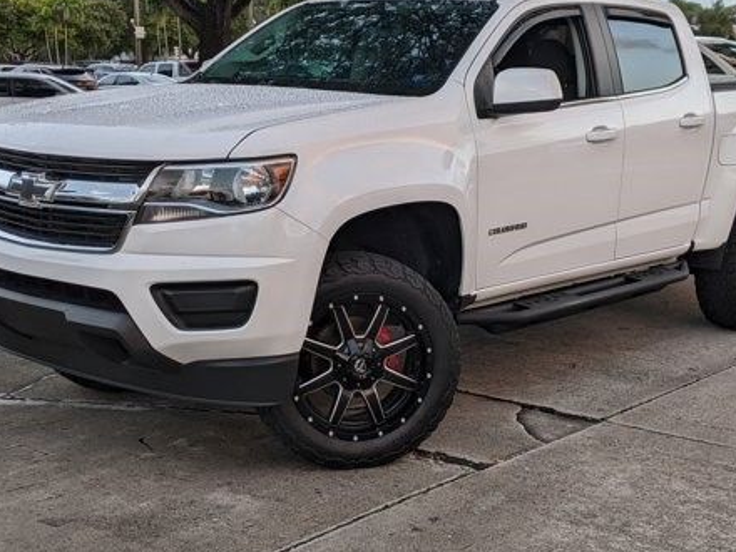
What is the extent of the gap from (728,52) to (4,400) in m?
12.3

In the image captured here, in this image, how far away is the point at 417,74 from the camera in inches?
198

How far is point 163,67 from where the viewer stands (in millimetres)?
37373

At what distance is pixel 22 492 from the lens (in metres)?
4.39

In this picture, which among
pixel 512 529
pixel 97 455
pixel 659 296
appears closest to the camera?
pixel 512 529

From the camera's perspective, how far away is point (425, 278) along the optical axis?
4919 millimetres

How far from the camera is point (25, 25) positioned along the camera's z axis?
77066 millimetres

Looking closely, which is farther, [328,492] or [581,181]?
[581,181]

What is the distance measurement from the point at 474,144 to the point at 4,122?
1.95 meters

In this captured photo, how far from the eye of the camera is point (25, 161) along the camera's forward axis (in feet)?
14.7

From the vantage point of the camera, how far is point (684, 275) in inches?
247

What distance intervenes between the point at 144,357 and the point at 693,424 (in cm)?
251

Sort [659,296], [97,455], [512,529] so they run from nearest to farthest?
1. [512,529]
2. [97,455]
3. [659,296]

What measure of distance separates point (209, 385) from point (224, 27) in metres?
19.1

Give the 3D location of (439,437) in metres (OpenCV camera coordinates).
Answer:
(0.31, 0.70, 5.02)

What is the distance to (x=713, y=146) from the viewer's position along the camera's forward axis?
630 centimetres

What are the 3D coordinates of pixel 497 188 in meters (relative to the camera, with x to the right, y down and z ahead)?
(0.56, -0.38, 4.96)

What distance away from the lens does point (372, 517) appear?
4121mm

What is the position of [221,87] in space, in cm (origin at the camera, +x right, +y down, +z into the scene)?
(-67, -86, 523)

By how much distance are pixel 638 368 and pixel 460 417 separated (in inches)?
51.2

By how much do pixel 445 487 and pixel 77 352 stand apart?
1.49m

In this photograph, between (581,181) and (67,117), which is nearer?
(67,117)
